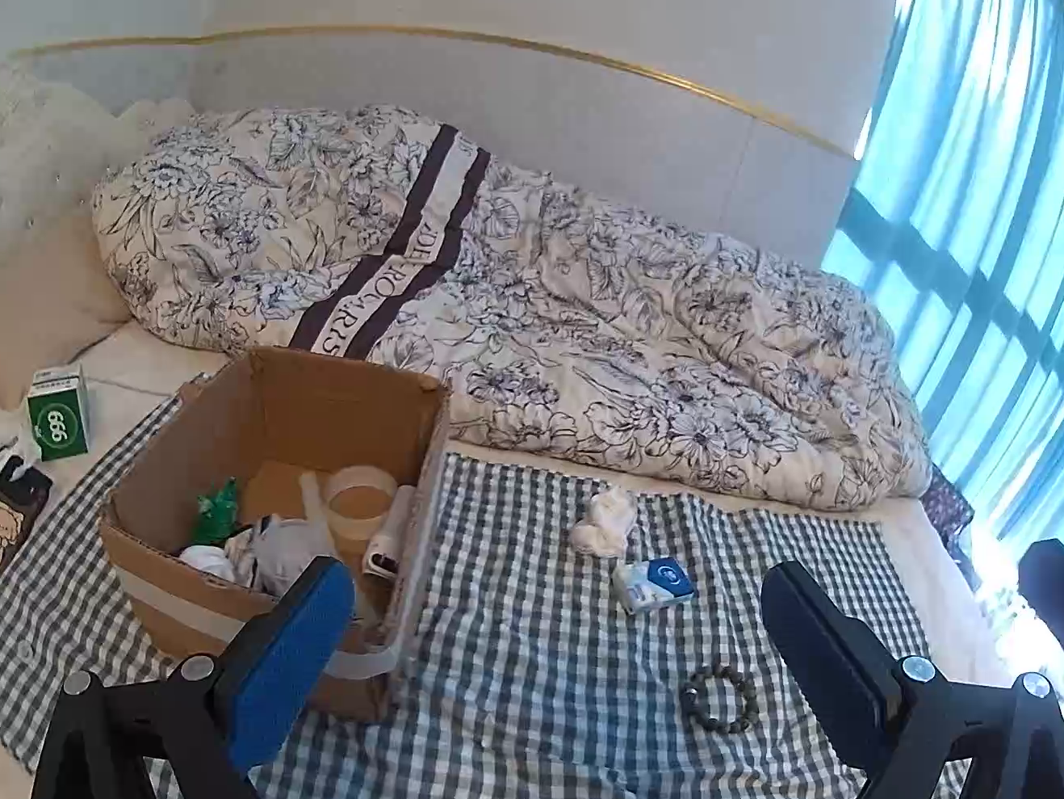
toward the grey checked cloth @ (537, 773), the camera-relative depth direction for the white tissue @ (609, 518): closer
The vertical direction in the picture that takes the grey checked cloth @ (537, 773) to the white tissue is up.
